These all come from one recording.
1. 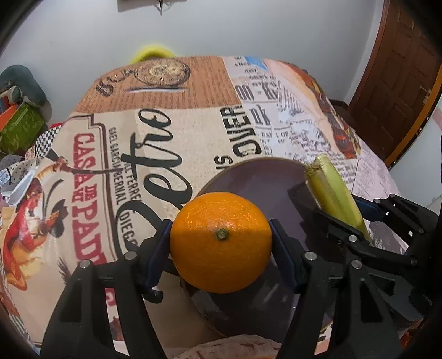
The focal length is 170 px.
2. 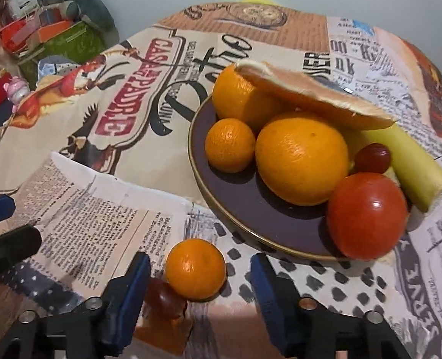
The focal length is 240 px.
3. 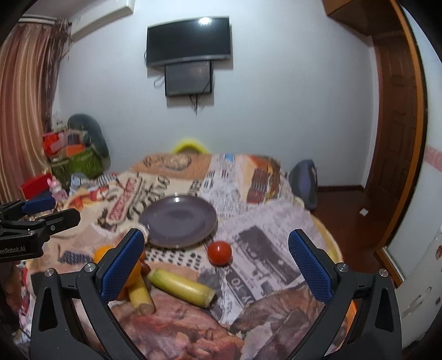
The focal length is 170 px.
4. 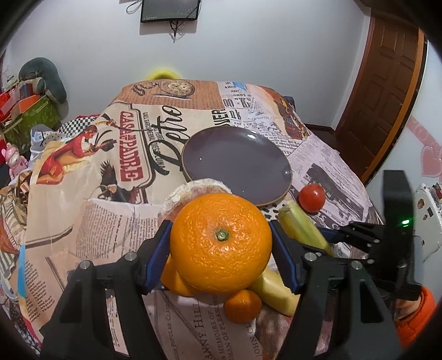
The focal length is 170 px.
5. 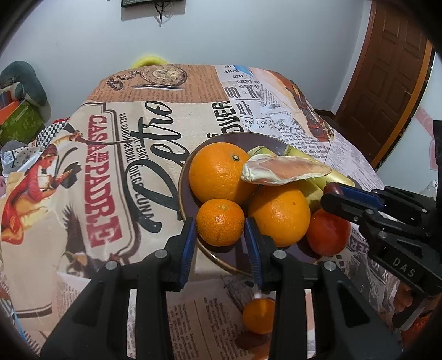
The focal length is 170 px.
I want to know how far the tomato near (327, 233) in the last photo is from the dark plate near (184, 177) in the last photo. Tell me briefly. I get 15.3cm.
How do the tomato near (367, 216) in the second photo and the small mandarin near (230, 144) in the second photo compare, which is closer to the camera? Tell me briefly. The tomato is closer.
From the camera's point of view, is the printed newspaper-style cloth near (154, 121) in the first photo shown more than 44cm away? no
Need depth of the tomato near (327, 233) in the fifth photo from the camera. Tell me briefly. Depth: 12.8cm.
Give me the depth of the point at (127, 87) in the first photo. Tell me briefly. Maybe 26.6cm.
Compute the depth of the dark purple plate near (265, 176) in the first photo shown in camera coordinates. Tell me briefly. Maybe 17.7cm.
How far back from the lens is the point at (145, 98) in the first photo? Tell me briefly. The depth is 26.6cm.
